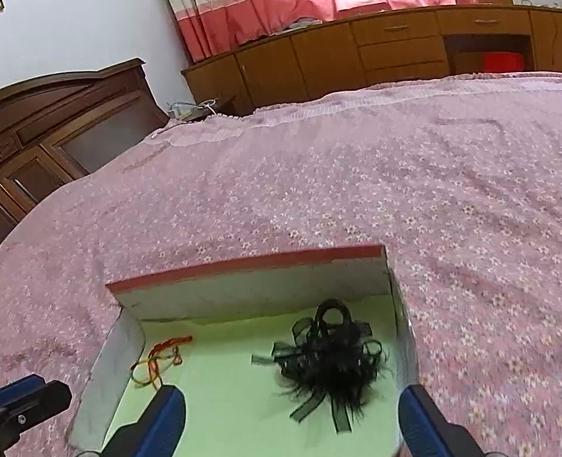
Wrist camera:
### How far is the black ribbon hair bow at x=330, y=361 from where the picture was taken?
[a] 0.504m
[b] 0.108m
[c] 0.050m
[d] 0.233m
d

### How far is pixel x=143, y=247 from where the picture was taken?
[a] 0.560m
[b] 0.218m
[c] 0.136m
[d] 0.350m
a

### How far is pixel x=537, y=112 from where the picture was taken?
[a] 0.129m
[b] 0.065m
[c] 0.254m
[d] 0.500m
d

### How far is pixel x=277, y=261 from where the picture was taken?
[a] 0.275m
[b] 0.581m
a

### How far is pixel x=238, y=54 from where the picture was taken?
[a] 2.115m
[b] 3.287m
a

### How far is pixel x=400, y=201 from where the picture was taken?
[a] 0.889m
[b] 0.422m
b

